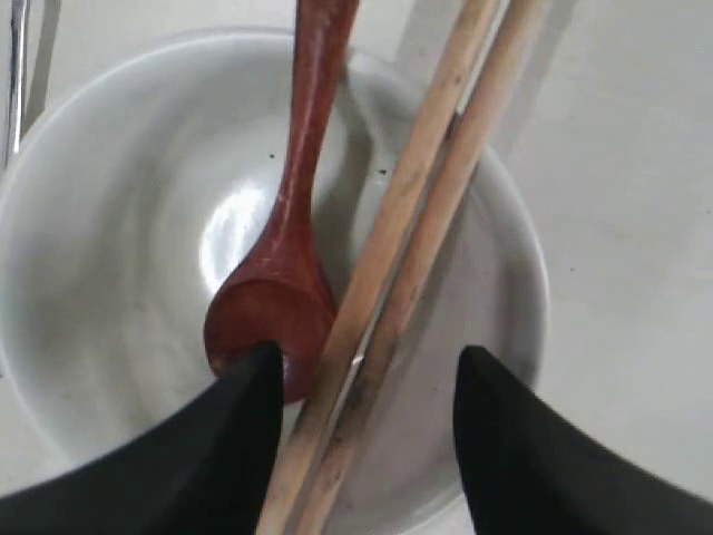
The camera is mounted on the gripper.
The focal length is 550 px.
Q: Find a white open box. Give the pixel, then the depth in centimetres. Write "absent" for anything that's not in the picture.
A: absent
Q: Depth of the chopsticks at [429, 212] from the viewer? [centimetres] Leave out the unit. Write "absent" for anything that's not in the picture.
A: 12.4
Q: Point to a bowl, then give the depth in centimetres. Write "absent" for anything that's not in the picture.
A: [100, 223], 14.7 centimeters
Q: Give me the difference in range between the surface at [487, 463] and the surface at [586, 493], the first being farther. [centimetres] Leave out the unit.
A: 3.3
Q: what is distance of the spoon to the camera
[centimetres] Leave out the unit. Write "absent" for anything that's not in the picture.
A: 15.1
